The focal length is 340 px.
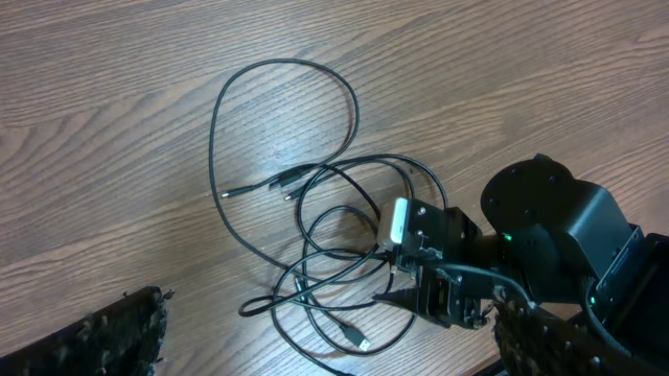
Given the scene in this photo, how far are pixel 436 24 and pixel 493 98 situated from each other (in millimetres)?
128

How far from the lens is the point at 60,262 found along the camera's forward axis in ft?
1.138

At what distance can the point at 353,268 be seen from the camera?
0.420 meters

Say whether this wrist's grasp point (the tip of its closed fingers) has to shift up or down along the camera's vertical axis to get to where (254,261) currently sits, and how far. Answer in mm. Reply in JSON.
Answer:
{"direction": "down", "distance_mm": 52}

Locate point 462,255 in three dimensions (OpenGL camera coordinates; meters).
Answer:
(0.110, -0.058, -0.293)

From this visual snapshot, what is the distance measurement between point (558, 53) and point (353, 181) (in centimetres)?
36.6

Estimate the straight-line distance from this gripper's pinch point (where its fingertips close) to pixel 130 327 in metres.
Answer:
0.050

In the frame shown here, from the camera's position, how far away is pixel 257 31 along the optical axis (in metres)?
0.387

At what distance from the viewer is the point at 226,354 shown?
1.286 feet

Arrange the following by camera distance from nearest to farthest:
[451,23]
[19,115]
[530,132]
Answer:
1. [19,115]
2. [451,23]
3. [530,132]

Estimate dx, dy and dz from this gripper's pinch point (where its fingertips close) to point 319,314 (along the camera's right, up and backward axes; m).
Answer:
(-0.019, -0.122, -0.323)

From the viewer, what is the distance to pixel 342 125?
16.38 inches

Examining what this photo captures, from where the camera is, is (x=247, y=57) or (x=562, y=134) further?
(x=562, y=134)

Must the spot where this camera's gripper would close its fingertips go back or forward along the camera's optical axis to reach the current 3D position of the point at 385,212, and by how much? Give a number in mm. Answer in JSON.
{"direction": "forward", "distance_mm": 195}

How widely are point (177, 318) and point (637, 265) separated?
414 millimetres

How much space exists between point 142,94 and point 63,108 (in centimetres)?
7.6

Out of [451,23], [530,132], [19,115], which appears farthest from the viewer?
[530,132]

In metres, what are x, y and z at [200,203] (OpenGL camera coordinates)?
(-0.151, -0.016, -0.379)

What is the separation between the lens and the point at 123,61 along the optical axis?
35.4cm

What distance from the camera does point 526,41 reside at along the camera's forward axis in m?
0.479

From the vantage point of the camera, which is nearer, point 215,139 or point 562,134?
point 215,139

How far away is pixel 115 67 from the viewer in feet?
1.157

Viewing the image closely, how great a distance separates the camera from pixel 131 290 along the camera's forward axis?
0.364 meters

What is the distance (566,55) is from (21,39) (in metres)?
0.671

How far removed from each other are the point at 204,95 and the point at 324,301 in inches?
11.00

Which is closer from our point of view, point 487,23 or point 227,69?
point 227,69

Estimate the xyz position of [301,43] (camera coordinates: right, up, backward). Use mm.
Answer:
(-40, 171, -400)
